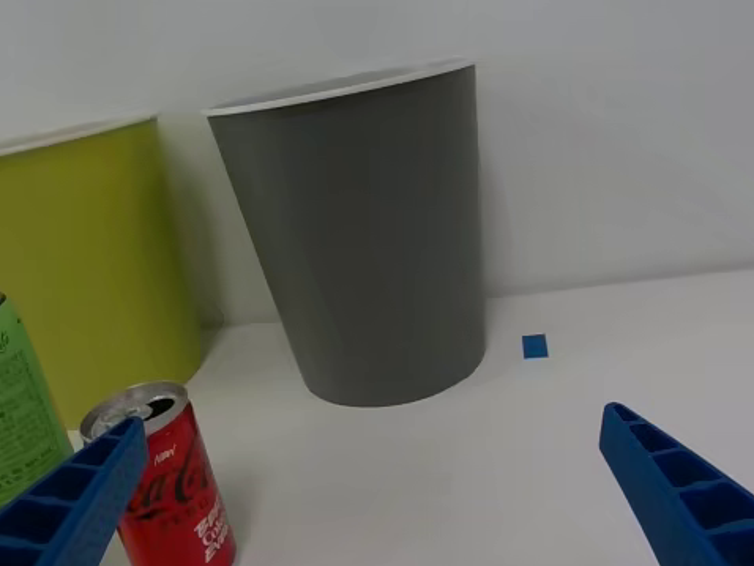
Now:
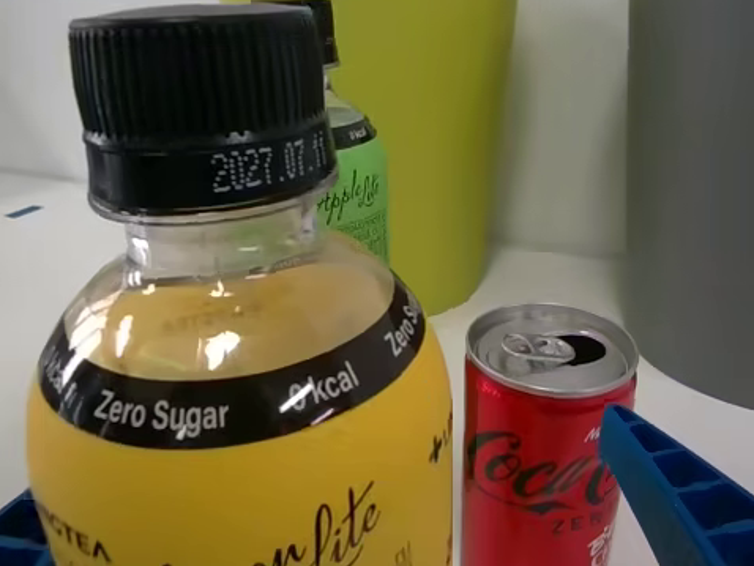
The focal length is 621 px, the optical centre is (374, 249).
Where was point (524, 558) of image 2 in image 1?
[155, 553]
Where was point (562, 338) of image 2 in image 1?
[148, 404]
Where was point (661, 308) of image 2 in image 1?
[302, 352]
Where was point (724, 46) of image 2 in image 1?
[259, 180]
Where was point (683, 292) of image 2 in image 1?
[306, 339]
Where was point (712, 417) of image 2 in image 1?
[345, 420]
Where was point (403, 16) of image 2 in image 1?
[51, 191]
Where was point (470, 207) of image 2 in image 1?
[163, 311]
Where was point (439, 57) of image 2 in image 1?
[92, 212]
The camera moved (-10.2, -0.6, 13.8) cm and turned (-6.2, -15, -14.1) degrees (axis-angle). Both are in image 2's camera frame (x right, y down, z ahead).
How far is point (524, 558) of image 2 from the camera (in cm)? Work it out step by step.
Match in image 1: (155, 553)
Lens distortion: small
Corrected for the turn = (155, 553) rotated by (6.2, 15, 14.1) degrees = (278, 421)
Disparity in x = 278 − 524 = -246 px
Pixels from centre = 278 − 374 = -96 px
Depth = (focal length × move right − pixels from centre × move ahead) / disparity = (621 × (-10.2) − (-96) × 13.8) / (-246) = (-6334.2 − (-1324.8)) / (-246) = -5009.4 / (-246) = 20.4 cm
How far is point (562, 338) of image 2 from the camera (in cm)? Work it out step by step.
Match in image 1: (148, 404)
Lens distortion: small
Corrected for the turn = (148, 404) rotated by (6.2, 15, 14.1) degrees = (300, 292)
Disparity in x = 300 − 562 = -262 px
Pixels from centre = 300 − 374 = -74 px
Depth = (focal length × move right − pixels from centre × move ahead) / disparity = (621 × (-10.2) − (-74) × 13.8) / (-262) = (-6334.2 − (-1021.2)) / (-262) = -5313 / (-262) = 20.3 cm
